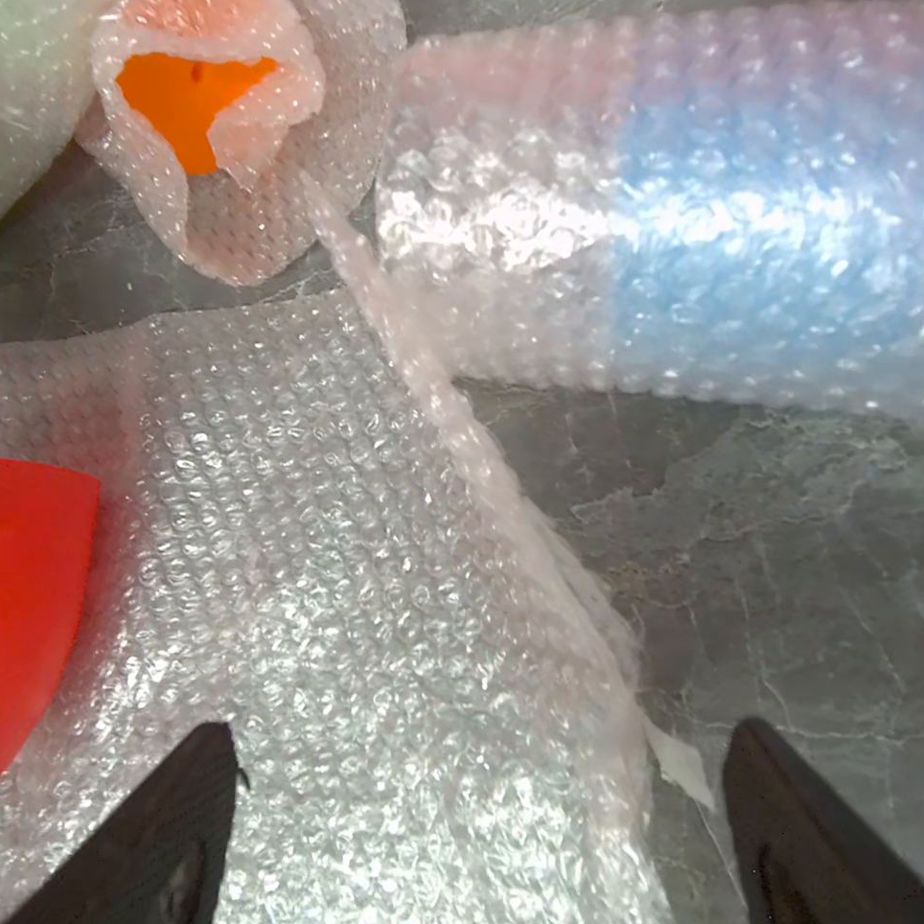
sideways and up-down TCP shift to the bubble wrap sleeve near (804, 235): 0.069 m right; 0.056 m up
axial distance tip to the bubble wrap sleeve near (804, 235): 0.073 m
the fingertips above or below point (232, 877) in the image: above
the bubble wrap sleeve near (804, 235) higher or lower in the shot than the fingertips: higher
